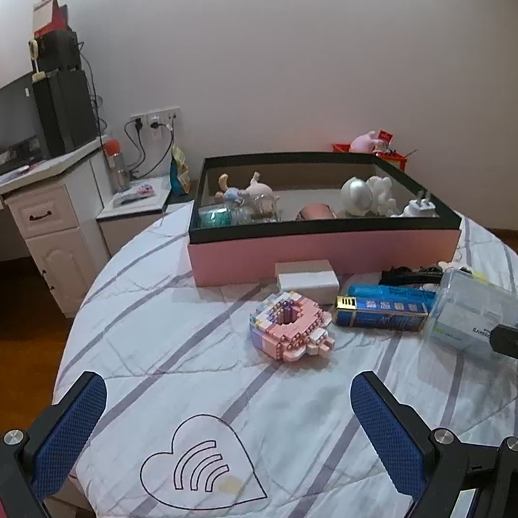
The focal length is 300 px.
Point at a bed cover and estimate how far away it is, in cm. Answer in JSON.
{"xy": [303, 504], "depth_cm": 11.8}
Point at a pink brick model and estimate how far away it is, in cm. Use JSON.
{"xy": [287, 327], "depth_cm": 19.1}
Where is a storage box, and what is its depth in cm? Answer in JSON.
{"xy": [245, 253], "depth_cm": 24.7}
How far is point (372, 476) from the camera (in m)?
0.122
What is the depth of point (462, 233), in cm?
29.7
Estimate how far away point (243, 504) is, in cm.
12.2
